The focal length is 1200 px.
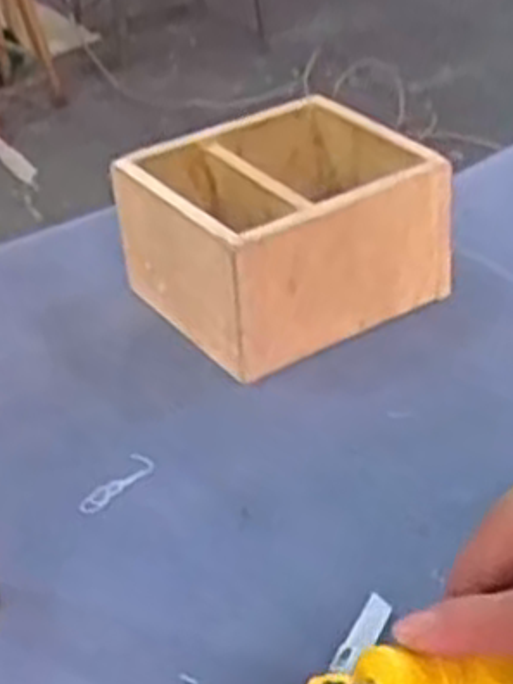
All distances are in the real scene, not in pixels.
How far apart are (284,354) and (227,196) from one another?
0.472ft

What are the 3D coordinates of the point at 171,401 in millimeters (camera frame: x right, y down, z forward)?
(-67, 47, 946)

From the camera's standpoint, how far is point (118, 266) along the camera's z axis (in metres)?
1.099

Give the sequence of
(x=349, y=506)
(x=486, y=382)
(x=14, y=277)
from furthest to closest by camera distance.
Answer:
(x=14, y=277), (x=486, y=382), (x=349, y=506)

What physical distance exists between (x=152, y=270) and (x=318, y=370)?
165 mm

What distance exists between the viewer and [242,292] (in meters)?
0.916

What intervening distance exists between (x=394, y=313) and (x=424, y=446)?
18.9 centimetres

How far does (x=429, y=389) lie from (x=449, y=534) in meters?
0.163

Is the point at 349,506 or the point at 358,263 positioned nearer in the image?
the point at 349,506

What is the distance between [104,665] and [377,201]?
43.7cm

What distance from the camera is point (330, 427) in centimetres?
91.7

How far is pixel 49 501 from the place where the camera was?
33.65 inches

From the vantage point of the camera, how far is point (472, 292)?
1.059 m

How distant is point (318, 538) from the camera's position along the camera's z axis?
32.09 inches

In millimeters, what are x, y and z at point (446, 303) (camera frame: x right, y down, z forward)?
(164, -33, 1034)

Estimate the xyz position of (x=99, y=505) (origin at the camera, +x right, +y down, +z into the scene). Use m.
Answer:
(-0.112, 0.117, 0.858)

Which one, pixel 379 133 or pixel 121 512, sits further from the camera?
pixel 379 133

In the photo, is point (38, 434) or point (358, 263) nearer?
point (38, 434)

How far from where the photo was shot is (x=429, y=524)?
81.7 cm

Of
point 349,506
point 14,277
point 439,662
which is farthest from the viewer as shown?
point 14,277

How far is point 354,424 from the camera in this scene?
91.6 cm

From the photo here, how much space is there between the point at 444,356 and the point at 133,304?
0.278 metres

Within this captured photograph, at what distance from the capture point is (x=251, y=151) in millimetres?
1064
